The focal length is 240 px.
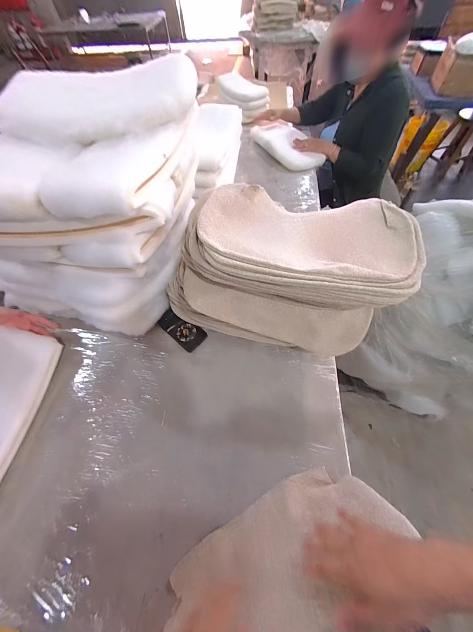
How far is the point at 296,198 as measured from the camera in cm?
106.4

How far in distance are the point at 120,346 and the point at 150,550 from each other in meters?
0.478

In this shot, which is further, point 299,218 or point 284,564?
point 299,218

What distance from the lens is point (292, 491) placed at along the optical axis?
1.668 feet

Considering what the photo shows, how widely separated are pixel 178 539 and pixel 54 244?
66.6 centimetres

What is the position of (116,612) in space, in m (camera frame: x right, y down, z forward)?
(-0.224, 0.554, 0.441)

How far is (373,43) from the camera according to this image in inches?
38.16

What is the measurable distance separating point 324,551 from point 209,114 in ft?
4.430

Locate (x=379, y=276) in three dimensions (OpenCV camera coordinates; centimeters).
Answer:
(26.7, -7.3, 43.8)

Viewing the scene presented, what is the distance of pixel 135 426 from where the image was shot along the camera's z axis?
604mm

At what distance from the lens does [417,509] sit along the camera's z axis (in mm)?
1087

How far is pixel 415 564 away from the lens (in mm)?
270

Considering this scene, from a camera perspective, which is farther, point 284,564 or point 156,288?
point 156,288

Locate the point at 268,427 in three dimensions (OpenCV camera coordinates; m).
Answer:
(0.081, 0.283, 0.600)

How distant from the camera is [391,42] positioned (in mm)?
942

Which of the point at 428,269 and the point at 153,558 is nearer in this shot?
the point at 153,558

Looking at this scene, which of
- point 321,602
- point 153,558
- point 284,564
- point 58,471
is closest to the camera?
point 321,602

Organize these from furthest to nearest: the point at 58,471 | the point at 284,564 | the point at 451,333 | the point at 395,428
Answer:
1. the point at 395,428
2. the point at 451,333
3. the point at 58,471
4. the point at 284,564

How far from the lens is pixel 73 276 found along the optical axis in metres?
0.571

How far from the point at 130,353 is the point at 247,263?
0.455m

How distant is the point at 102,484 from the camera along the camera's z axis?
550 mm

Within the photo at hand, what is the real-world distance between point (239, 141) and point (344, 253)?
3.117 ft

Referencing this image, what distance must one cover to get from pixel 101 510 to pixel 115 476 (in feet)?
0.215
